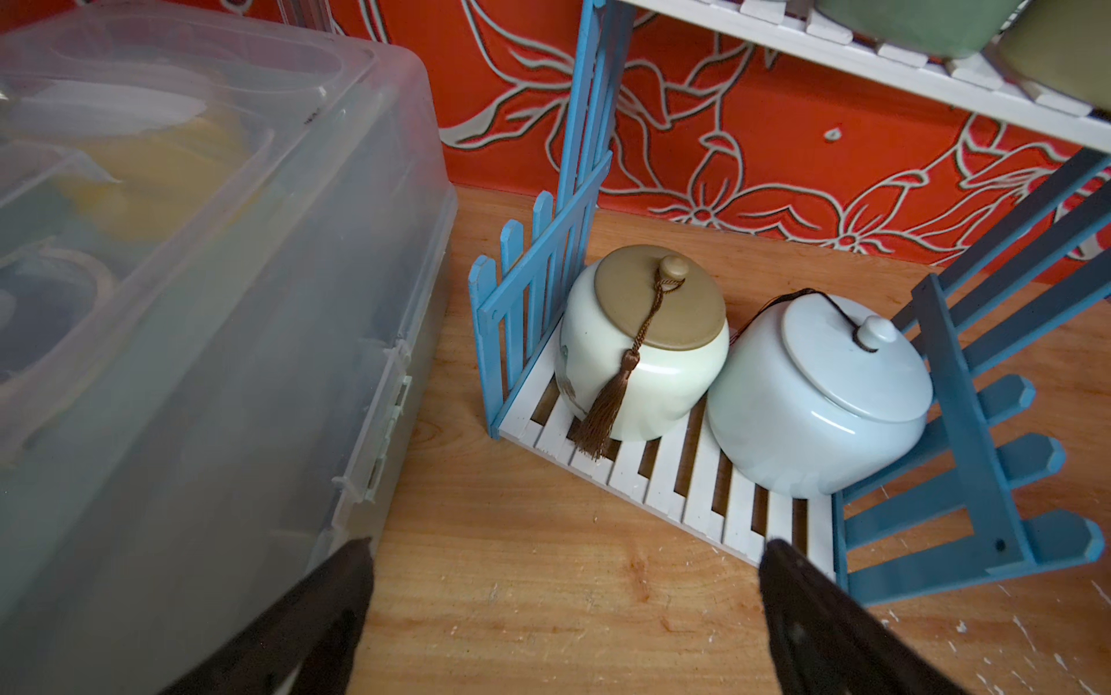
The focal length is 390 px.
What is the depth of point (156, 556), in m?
0.114
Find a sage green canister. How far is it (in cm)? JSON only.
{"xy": [939, 27], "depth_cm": 15.9}
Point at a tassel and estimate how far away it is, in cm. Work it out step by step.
Position in the image: (592, 438)
Edges: (585, 452), (672, 277)
Apparent size = √((672 - 585)² + (452 - 277)²) = 195 px
Physical size ≈ 14.1 cm
Distance = focal length × physical size / apparent size = 390 × 14.1 / 195 = 28.2 cm
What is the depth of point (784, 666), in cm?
8.1
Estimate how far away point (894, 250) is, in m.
0.600
